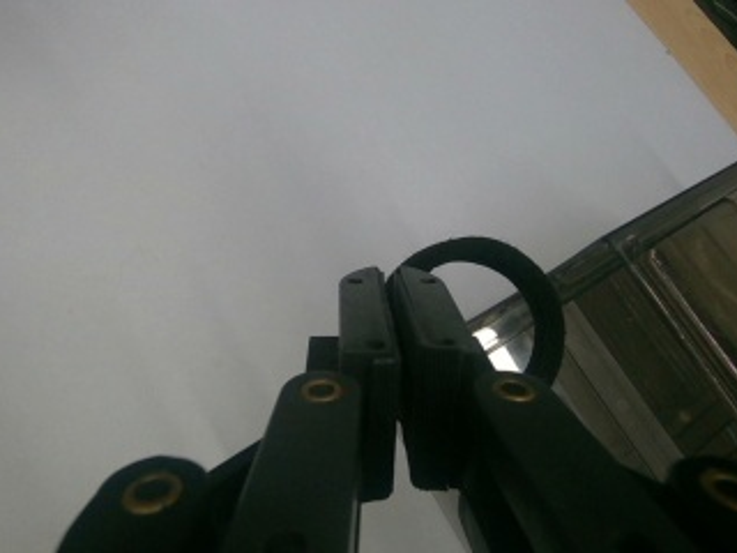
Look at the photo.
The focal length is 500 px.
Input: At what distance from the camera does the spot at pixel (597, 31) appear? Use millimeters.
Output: 352
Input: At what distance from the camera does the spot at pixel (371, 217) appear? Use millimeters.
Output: 253
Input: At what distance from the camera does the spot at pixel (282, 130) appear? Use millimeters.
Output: 257
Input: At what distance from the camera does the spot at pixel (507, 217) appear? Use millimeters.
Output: 275
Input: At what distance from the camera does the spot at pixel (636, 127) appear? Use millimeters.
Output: 328
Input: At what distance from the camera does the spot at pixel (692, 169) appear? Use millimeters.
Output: 327
